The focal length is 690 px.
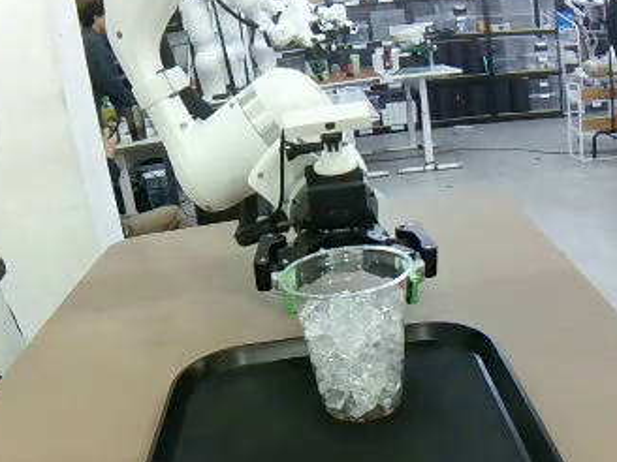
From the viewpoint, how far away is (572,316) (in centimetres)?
57.4

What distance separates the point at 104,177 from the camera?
2100mm

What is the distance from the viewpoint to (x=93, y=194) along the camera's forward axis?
196.3 centimetres

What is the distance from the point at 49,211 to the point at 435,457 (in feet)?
5.66

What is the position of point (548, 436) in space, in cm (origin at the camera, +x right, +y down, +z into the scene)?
(14.9, 12.4, 39.2)

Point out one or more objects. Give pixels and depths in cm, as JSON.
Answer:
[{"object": "table", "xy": [87, 404], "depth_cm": 56.2}]

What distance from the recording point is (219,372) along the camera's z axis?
1.893 ft

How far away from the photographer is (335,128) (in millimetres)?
587

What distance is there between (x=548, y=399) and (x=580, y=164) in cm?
448.3

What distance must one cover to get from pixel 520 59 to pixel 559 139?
3.438 ft

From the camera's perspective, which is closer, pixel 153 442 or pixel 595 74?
pixel 153 442

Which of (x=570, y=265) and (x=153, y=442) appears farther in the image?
(x=570, y=265)

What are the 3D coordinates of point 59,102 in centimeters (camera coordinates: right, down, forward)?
(-69.9, -37.8, 184.1)

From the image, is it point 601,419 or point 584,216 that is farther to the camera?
point 584,216

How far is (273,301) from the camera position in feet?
2.36

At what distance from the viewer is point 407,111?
5.68 metres

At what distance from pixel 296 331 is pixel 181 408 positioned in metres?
0.15

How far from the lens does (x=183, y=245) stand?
979 millimetres
